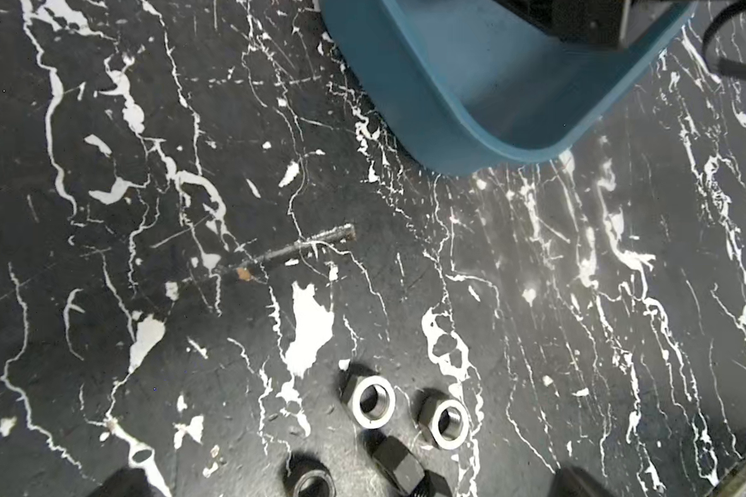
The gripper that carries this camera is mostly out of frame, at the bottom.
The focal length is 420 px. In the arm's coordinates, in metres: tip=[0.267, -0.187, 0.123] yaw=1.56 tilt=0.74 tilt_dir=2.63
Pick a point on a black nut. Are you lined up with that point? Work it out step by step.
Black nut: pixel (397, 463)
Spot straight below the gripper: (256, 405)
Offset right in the picture ≈ 0.062 m
Offset up in the picture ≈ -0.025 m
Picture right, in the arm's axes = (cos(yaw), sin(yaw)) = (cos(1.56), sin(1.56)) = (0.011, 1.000)
Picture up, in the arm's axes = (-sin(yaw), cos(yaw)) = (-1.000, 0.011)
Move = offset right * picture right + offset up * picture up = 0.062 * (0.011, 1.000) + (-0.025) * (-1.000, 0.011) = (0.026, 0.062) m
Target = tip + move = (0.267, -0.187) + (0.026, 0.062) = (0.293, -0.125) m
Distance to move = sqrt(0.026^2 + 0.062^2) = 0.067 m
Lined up (within 0.02 m)? 0.067 >= 0.02, so no
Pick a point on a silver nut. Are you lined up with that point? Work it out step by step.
Silver nut: pixel (444, 421)
Spot straight below the gripper: (256, 405)
Offset right in the picture ≈ 0.103 m
Offset up in the picture ≈ -0.016 m
Picture right, in the arm's axes = (cos(yaw), sin(yaw)) = (cos(1.56), sin(1.56)) = (0.011, 1.000)
Picture up, in the arm's axes = (-sin(yaw), cos(yaw)) = (-1.000, 0.011)
Move = offset right * picture right + offset up * picture up = 0.103 * (0.011, 1.000) + (-0.016) * (-1.000, 0.011) = (0.017, 0.103) m
Target = tip + move = (0.267, -0.187) + (0.017, 0.103) = (0.284, -0.084) m
Distance to move = sqrt(0.017^2 + 0.103^2) = 0.104 m
Lined up (within 0.02 m)? 0.104 >= 0.02, so no
